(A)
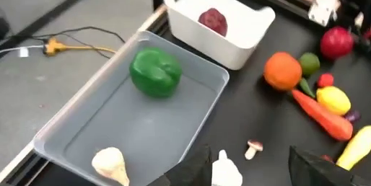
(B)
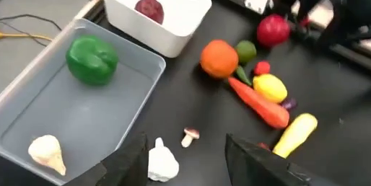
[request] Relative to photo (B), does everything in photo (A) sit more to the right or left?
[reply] Right.
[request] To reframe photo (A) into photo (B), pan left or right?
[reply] Right.
